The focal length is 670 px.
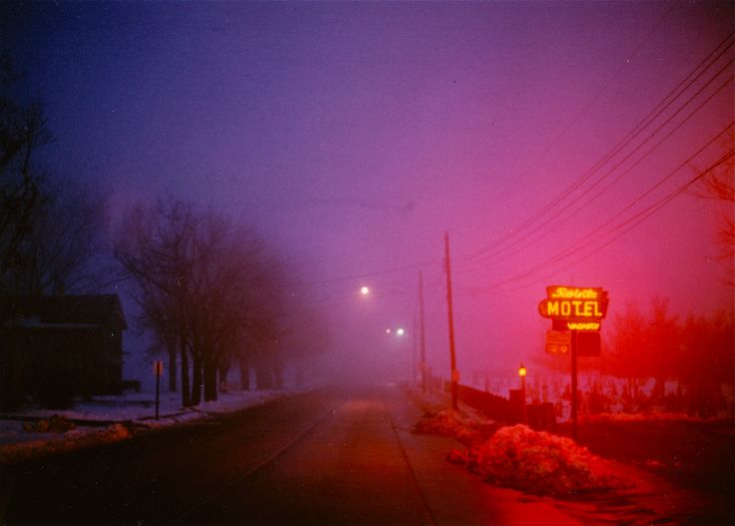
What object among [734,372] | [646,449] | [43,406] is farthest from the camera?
[734,372]

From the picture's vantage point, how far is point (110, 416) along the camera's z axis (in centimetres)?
2981

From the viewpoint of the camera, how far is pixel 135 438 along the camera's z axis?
2322cm

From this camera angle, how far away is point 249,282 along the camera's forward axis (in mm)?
44000

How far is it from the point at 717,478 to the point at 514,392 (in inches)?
511

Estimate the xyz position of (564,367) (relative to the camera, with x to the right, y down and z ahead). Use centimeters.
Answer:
(1944, 1034, 6594)

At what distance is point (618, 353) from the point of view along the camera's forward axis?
49562 mm

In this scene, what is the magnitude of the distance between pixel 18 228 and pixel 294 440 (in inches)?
457

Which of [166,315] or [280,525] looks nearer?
[280,525]

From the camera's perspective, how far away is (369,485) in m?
13.1

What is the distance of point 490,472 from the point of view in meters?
14.6

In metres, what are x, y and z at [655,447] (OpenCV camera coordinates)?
(8.36, 5.36, 19.41)

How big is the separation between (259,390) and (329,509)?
56373mm

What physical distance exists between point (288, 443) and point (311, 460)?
428 centimetres

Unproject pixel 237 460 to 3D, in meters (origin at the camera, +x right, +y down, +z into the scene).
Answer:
(-3.25, 4.93, 16.67)

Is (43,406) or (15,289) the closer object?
(43,406)

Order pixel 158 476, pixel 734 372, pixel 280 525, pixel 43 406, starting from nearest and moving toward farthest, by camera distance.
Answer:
pixel 280 525 → pixel 158 476 → pixel 43 406 → pixel 734 372

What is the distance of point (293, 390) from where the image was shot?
69062 mm

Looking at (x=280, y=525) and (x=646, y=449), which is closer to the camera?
(x=280, y=525)

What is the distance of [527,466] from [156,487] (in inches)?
289

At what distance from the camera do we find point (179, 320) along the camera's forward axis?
38062 mm

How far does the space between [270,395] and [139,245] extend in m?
21.7

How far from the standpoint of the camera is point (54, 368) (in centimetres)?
3888
